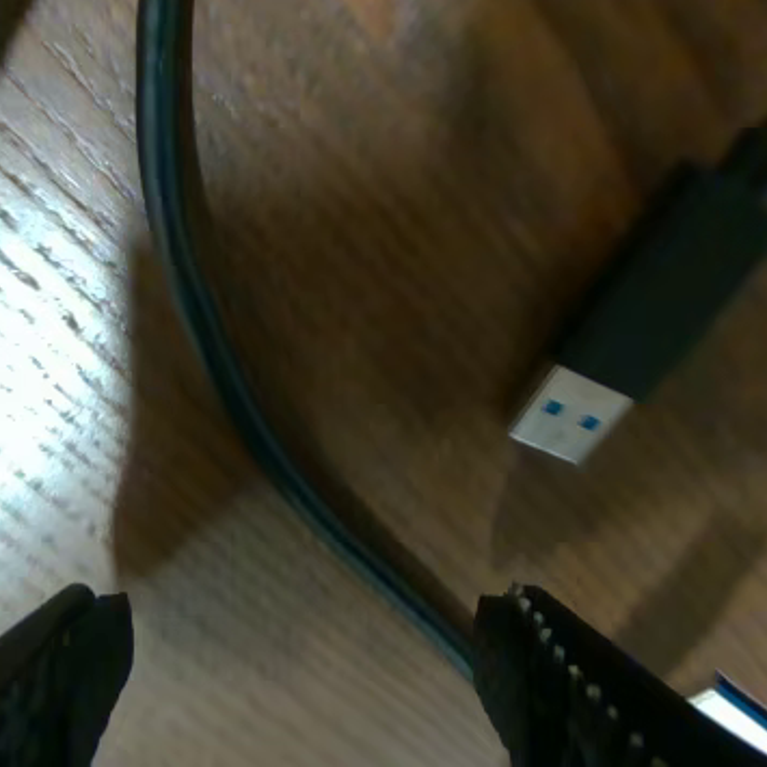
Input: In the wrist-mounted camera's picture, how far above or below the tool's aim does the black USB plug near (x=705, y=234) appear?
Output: It's 5.1 cm up.
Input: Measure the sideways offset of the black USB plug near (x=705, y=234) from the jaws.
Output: My estimate is 4.8 cm right.
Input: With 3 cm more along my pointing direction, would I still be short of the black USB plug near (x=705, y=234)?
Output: No
